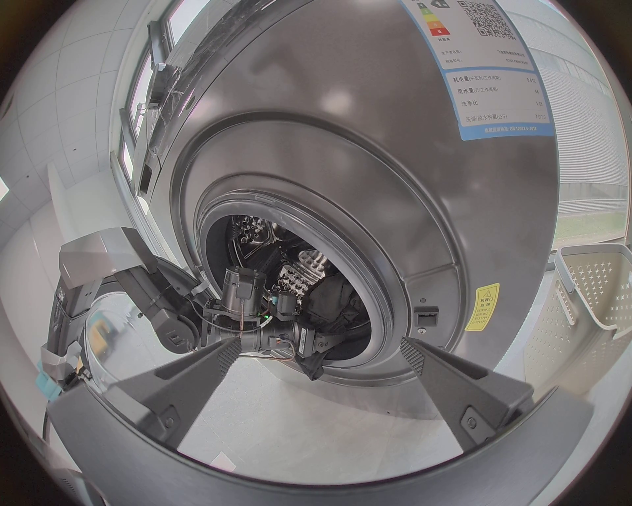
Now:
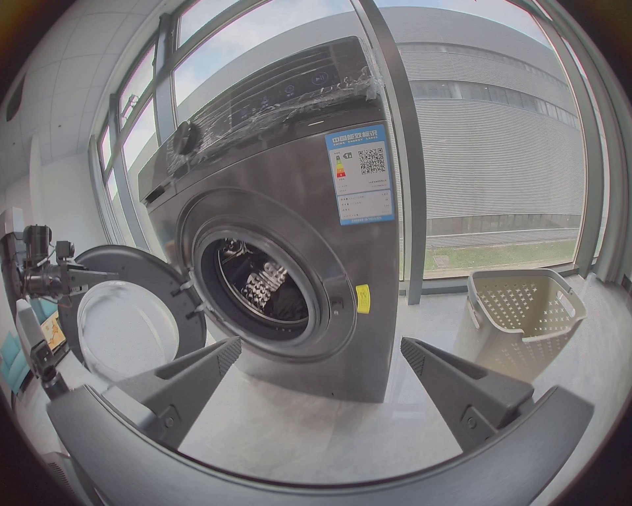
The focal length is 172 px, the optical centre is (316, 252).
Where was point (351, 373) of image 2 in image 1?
[420, 397]
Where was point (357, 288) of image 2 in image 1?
[480, 290]
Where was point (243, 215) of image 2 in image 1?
[243, 166]
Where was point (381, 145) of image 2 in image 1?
moved
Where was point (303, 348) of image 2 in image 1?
[357, 369]
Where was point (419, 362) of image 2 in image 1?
on the gripper
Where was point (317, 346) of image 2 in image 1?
[378, 369]
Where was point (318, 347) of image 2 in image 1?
[380, 371]
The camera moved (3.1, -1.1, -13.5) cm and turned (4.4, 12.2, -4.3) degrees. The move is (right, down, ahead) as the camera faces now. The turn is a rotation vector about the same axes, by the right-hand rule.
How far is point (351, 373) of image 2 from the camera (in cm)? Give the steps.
Same point in image 1: (420, 397)
Lens distortion: too large to triangulate
Depth by eye ≈ 35.9 cm
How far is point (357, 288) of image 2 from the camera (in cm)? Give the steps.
Same point in image 1: (480, 290)
Lens distortion: too large to triangulate
Depth by eye ≈ 24.6 cm
